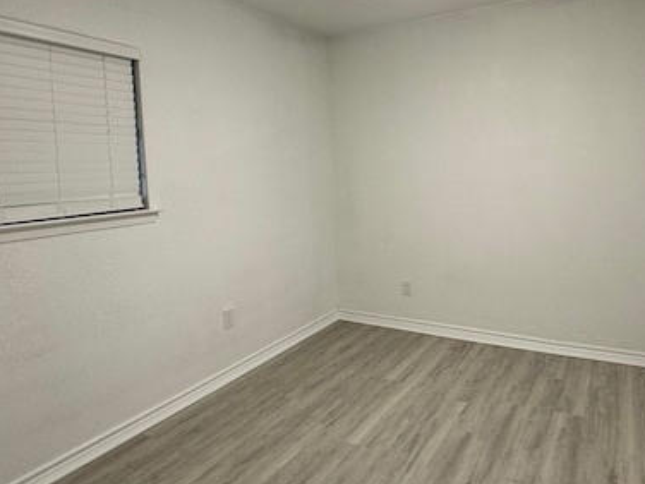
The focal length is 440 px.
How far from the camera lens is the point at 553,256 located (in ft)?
9.41

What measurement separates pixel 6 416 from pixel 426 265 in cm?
254

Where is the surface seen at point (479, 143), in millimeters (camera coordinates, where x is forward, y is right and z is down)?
(3036, 1156, -725)

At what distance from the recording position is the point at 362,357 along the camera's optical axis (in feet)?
10.5

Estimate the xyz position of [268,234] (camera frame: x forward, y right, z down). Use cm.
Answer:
(333, -35, -8)

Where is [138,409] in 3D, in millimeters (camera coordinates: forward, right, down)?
(2643, -920, 842)

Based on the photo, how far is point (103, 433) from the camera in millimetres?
2504

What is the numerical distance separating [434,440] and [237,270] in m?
1.61

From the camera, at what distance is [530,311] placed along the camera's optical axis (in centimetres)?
303

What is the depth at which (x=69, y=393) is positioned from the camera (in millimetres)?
2371

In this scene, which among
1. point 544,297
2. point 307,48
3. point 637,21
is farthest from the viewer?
point 307,48

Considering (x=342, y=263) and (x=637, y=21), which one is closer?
(x=637, y=21)

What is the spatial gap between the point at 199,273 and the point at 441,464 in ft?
5.59

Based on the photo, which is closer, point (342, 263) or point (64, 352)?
point (64, 352)

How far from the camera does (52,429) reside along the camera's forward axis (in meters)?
2.32

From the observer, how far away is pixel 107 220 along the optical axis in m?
2.40

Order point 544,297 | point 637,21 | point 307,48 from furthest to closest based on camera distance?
point 307,48 > point 544,297 > point 637,21

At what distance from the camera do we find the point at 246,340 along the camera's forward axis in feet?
10.5

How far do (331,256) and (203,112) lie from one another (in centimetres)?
167

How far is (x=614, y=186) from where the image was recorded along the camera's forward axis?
8.36ft

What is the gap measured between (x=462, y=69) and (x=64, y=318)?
2.79 metres

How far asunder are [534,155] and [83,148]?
2643 millimetres

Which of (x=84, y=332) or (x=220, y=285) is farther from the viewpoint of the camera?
(x=220, y=285)
